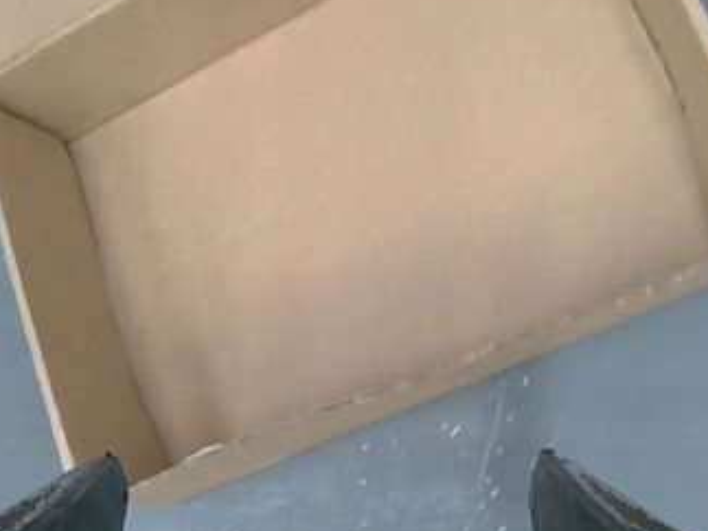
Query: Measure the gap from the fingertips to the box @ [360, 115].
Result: about 0.245 m
